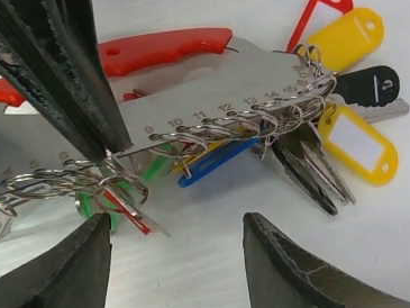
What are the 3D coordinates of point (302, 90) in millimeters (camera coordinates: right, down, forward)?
(37, -24, 172)

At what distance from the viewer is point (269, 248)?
0.355 ft

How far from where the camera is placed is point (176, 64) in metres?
0.21

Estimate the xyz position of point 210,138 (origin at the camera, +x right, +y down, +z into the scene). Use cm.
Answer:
(0.2, -0.5, 15.4)

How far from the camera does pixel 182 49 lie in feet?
0.70

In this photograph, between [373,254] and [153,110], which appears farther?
[373,254]

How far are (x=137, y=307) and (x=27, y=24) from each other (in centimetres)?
14.6

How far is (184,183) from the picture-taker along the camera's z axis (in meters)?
0.20

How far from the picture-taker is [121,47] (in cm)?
21.4

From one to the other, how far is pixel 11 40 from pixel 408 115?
0.19 m

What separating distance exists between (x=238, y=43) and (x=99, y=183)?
0.11 m

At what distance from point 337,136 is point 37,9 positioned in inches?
6.08

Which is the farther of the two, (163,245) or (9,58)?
(163,245)

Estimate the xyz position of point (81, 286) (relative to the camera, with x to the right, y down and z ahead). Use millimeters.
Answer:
(-28, 30, 97)

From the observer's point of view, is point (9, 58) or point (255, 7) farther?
point (255, 7)

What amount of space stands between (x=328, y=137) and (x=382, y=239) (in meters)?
0.05

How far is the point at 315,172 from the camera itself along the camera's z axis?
207 millimetres

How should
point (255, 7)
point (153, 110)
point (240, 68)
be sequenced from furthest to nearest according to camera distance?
point (255, 7) > point (240, 68) > point (153, 110)

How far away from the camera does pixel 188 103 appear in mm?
159

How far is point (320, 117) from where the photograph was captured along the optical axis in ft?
0.68

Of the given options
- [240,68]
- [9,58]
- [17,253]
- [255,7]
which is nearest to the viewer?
[9,58]

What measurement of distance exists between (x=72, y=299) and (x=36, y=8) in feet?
0.20

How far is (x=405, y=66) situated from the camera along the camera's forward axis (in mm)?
221
